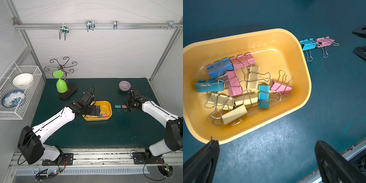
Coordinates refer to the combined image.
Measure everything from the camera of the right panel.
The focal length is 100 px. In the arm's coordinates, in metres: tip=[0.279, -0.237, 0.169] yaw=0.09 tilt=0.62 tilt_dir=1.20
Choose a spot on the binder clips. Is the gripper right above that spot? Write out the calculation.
Binder clips: at (233, 84)
Spot straight below the gripper: (249, 120)
Error right in the image ≈ -0.034 m
Error up in the image ≈ 0.070 m
Image right, in the arm's axes = (cos(yaw), sin(yaw)) = (cos(0.09), sin(0.09)) = (0.996, 0.090)
Image up, in the arm's axes = (-sin(yaw), cos(yaw)) = (-0.090, 0.996)
Move = error right * image right + error up * image up = -0.034 * (0.996, 0.090) + 0.070 * (-0.090, 0.996) = (-0.040, 0.067) m
Goal = tip + move = (0.279, -0.237) + (-0.040, 0.067) = (0.239, -0.170) m
Length of the move = sqrt((-0.040)^2 + 0.067^2) = 0.078 m
Lined up (within 0.02 m)? 0.078 >= 0.02, so no
